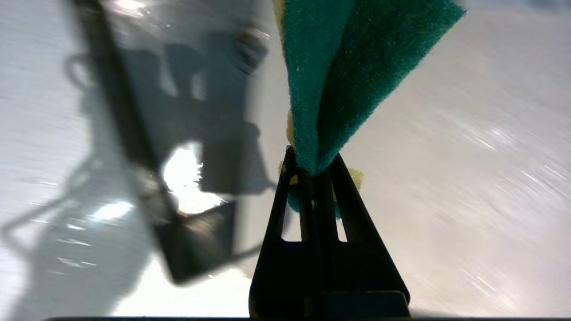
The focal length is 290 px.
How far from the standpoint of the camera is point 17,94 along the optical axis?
0.789 feet

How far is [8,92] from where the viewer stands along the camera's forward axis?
0.240m

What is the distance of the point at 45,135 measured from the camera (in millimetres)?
248

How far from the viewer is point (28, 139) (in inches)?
9.70

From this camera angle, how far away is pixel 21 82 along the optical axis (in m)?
0.239
